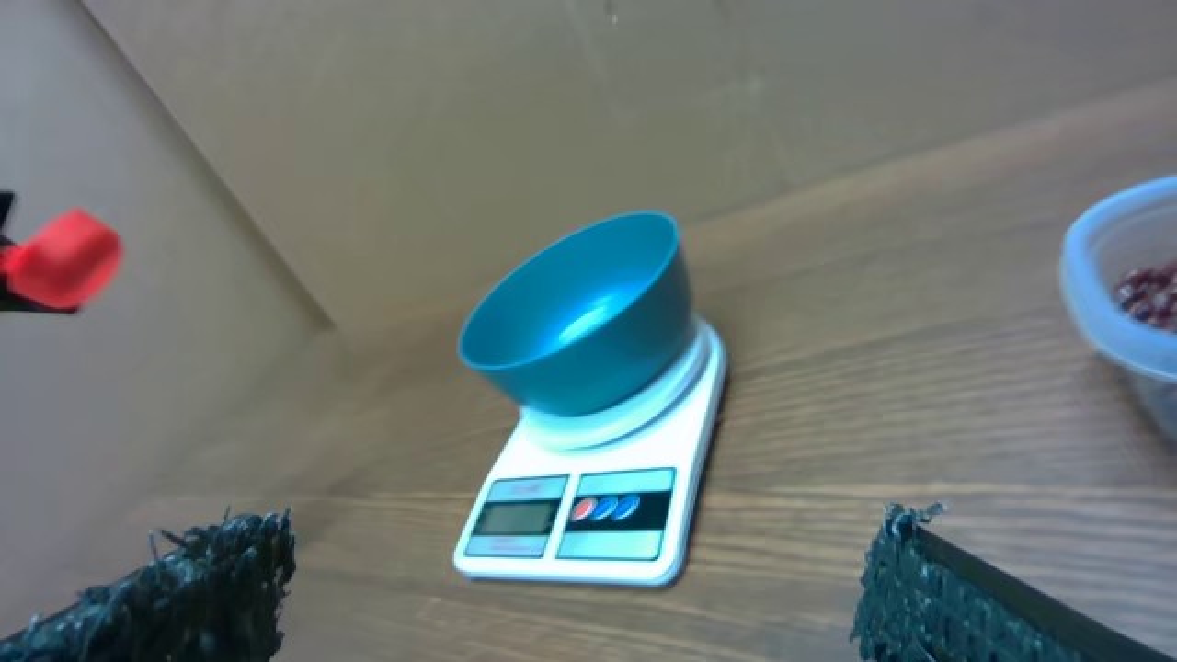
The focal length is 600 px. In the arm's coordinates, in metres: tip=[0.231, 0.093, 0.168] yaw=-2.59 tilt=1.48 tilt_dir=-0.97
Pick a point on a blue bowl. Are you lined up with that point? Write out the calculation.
Blue bowl: pixel (585, 365)
Where the gripper would land, going straight down: below the picture
Offset right in the picture ≈ -0.051 m
Offset up in the picture ≈ 0.219 m
Picture right, in the arm's axes = (cos(yaw), sin(yaw)) = (cos(-2.59), sin(-2.59)) = (-0.852, -0.524)
Picture up, in the arm's axes = (-sin(yaw), cos(yaw)) = (0.524, -0.852)
Move = offset right × picture right + offset up × picture up = -0.051 × (-0.852, -0.524) + 0.219 × (0.524, -0.852) = (0.158, -0.160) m
Target = tip + move = (0.231, 0.093) + (0.158, -0.160) = (0.389, -0.067) m
Distance to move = √(0.158² + (-0.160)²) = 0.225 m
Lined up (within 0.02 m)? 0.225 ≥ 0.02, so no
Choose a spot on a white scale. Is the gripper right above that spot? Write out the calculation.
White scale: pixel (582, 512)
Where the gripper would land, going straight down: below the picture
Offset right in the picture ≈ -0.087 m
Offset up in the picture ≈ 0.179 m
Picture right, in the arm's axes = (cos(yaw), sin(yaw)) = (cos(-2.59), sin(-2.59)) = (-0.852, -0.524)
Picture up, in the arm's axes = (-sin(yaw), cos(yaw)) = (0.524, -0.852)
Move = offset right × picture right + offset up × picture up = -0.087 × (-0.852, -0.524) + 0.179 × (0.524, -0.852) = (0.168, -0.107) m
Target = tip + move = (0.231, 0.093) + (0.168, -0.107) = (0.399, -0.014) m
Distance to move = √(0.168² + (-0.107)²) = 0.199 m
Lined up (within 0.02 m)? 0.199 ≥ 0.02, so no
